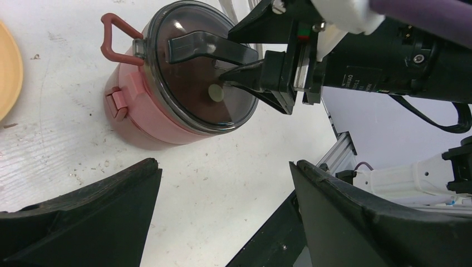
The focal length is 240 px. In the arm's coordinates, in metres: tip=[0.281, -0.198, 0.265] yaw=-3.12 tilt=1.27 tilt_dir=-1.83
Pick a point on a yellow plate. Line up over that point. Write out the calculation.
Yellow plate: at (14, 80)
Where the gripper would land: (112, 184)
Offset right in the picture ≈ -0.126 m
Offset up in the picture ≈ 0.110 m
Picture right, in the arm's axes = (cos(yaw), sin(yaw)) = (cos(-3.12), sin(-3.12)) = (-1.000, -0.022)
Picture up, in the arm's axes = (-sin(yaw), cos(yaw)) = (0.022, -1.000)
Move = offset right × picture right + offset up × picture up = -0.126 × (-1.000, -0.022) + 0.110 × (0.022, -1.000) = (0.128, -0.107) m
Target = tip + move = (0.281, -0.198) + (0.128, -0.107) = (0.409, -0.305) m
Length of the move = √(0.128² + (-0.107)²) = 0.167 m
Lined up to begin with (within 0.02 m)? 0.167 ≥ 0.02, so no
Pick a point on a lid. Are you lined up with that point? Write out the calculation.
Lid: at (215, 107)
Where the gripper would land: (112, 184)
Offset right in the picture ≈ 0.049 m
Offset up in the picture ≈ 0.077 m
Picture right, in the arm's axes = (cos(yaw), sin(yaw)) = (cos(-3.12), sin(-3.12)) = (-1.000, -0.022)
Picture up, in the arm's axes = (-sin(yaw), cos(yaw)) = (0.022, -1.000)
Move = offset right × picture right + offset up × picture up = 0.049 × (-1.000, -0.022) + 0.077 × (0.022, -1.000) = (-0.047, -0.078) m
Target = tip + move = (0.281, -0.198) + (-0.047, -0.078) = (0.234, -0.276) m
Length of the move = √((-0.047)² + (-0.078)²) = 0.091 m
Lined up (within 0.02 m)? 0.091 ≥ 0.02, so no
